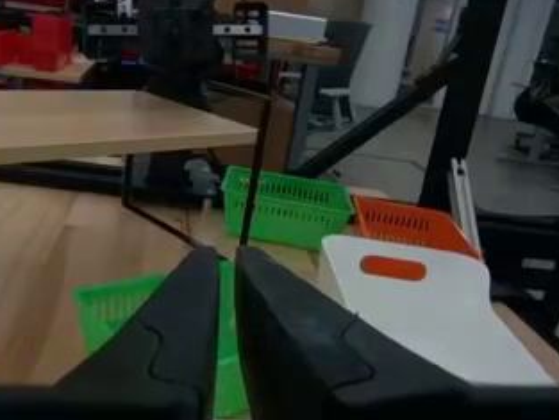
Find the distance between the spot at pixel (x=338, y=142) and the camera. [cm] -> 77.7 cm
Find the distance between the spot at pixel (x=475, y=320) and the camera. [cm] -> 50.4 cm
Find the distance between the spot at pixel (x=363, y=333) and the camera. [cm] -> 7.5 cm
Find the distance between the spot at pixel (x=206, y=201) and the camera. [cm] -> 76.3 cm
